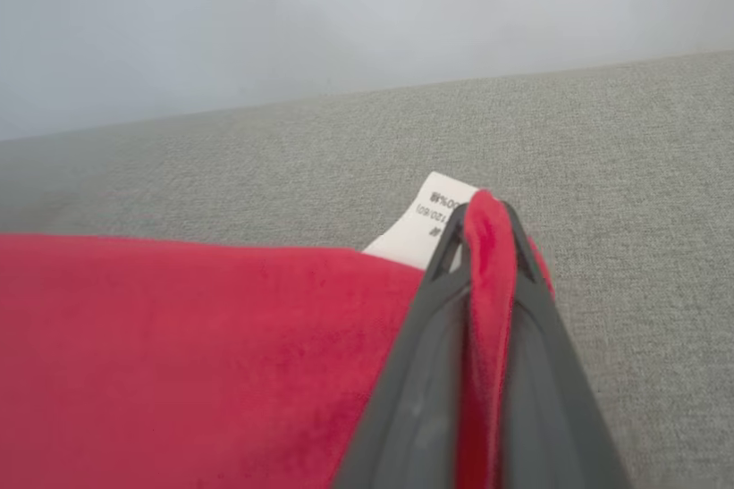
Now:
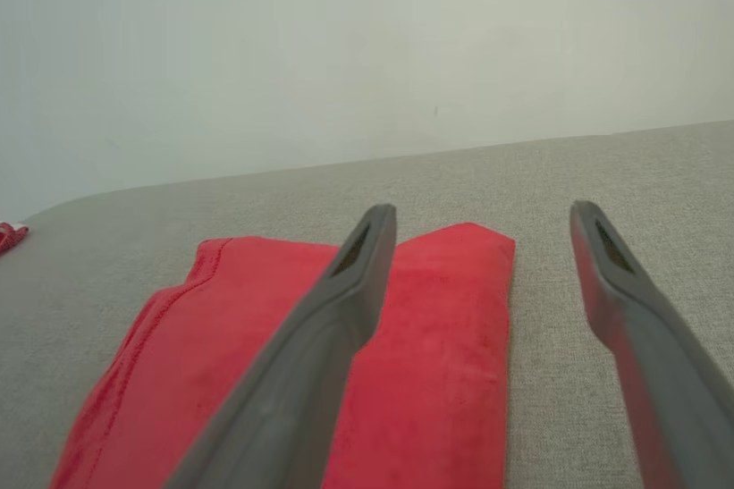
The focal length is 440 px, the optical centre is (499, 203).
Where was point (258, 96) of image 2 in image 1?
[54, 16]
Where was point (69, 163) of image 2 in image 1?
out of view
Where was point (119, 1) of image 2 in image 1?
out of view
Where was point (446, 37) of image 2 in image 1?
out of view
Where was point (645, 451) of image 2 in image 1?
on the gripper
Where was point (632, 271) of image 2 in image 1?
on the gripper
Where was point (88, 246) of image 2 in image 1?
out of view
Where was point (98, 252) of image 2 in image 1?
out of view
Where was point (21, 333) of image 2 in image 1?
out of view
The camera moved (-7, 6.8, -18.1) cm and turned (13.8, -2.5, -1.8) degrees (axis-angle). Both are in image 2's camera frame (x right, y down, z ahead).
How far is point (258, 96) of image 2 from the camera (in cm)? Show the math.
Match in image 1: (54, 16)
Lens distortion: too large to triangulate
Depth: about 67.6 cm
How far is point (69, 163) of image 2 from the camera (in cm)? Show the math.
Match in image 1: out of view, so can't triangulate
Depth: about 75.7 cm
